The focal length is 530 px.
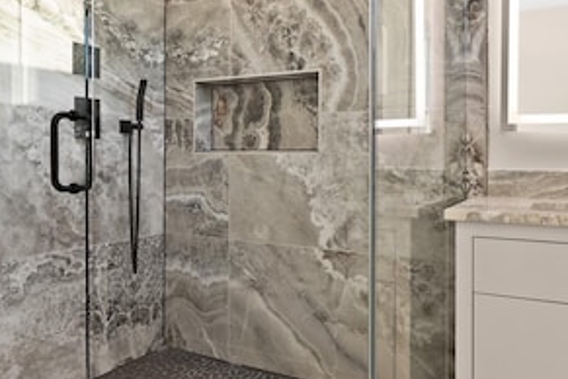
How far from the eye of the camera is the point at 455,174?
184cm

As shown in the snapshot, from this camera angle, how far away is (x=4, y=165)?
1855 millimetres

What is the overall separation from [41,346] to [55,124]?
79 cm

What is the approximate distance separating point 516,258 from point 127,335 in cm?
154

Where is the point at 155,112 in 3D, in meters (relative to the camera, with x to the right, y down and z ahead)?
(-0.53, -0.33, 2.24)

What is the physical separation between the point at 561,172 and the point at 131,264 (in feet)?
5.48

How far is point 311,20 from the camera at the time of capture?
85.8 inches

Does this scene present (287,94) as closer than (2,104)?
No

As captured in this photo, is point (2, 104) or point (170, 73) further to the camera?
point (170, 73)

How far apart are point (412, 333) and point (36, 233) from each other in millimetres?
1295

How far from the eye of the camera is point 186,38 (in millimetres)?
2372

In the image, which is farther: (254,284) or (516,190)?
(254,284)

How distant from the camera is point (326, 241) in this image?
211 cm

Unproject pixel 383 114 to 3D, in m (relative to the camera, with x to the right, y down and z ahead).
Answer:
(0.23, -0.18, 1.19)

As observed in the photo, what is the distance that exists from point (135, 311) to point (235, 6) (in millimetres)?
1390

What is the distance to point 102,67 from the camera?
6.09ft

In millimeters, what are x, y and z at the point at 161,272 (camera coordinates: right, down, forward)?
(-520, 351, 2343)

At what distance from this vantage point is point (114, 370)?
2073 millimetres

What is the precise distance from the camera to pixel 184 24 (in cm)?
236

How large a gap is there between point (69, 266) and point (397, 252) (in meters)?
1.14

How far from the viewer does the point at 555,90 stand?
1.81 meters
